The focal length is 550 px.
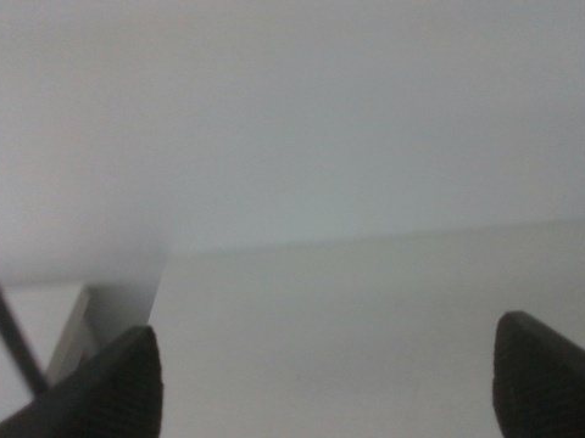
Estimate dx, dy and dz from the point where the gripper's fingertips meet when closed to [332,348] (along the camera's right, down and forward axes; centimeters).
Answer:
(3.3, 10.9, 46.8)

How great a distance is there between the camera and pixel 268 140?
0.644m

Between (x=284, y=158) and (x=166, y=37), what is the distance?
18.5 cm

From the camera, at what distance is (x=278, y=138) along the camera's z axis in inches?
25.28

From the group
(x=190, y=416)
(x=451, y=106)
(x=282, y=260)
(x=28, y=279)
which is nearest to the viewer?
(x=190, y=416)

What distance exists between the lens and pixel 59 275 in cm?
76.8

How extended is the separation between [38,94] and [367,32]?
36.2 centimetres

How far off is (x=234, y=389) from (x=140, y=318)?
0.298 m

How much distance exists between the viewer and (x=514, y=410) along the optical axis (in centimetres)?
10.6

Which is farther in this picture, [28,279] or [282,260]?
[28,279]

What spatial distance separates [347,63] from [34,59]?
330 mm

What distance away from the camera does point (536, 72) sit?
23.24 inches

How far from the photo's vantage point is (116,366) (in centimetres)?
9.7

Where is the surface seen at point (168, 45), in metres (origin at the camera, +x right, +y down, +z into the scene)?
(-0.129, -0.181, 0.585)

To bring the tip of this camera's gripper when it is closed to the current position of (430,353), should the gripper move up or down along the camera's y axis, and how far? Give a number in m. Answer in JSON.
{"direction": "down", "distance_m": 0.109}

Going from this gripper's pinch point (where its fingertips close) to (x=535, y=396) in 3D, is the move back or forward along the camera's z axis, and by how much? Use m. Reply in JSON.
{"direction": "back", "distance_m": 0.021}

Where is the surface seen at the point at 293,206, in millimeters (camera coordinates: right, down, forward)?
(1, -16, 695)

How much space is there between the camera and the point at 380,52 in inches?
22.94

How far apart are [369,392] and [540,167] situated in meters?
0.346

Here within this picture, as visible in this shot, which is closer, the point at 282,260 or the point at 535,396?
the point at 535,396

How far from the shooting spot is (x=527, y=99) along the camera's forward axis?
60.8 cm

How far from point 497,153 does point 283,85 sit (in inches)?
10.49

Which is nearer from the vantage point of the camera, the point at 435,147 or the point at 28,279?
the point at 435,147

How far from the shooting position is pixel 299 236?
723 millimetres

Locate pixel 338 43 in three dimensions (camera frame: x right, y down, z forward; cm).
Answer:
(4.8, -18.5, 57.8)

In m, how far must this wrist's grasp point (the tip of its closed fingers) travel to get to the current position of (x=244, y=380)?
0.476

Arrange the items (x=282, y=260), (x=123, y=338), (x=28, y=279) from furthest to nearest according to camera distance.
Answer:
(x=28, y=279)
(x=282, y=260)
(x=123, y=338)
